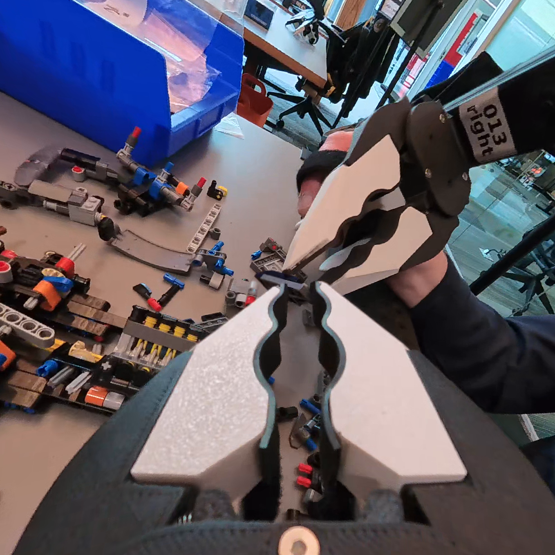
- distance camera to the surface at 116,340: 206 mm.
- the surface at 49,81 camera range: 317 mm.
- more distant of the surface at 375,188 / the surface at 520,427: The surface at 520,427.
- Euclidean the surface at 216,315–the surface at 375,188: 141 mm.
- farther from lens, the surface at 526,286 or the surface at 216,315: The surface at 526,286.
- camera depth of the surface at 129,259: 258 mm.
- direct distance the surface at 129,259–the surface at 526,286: 3291 mm.
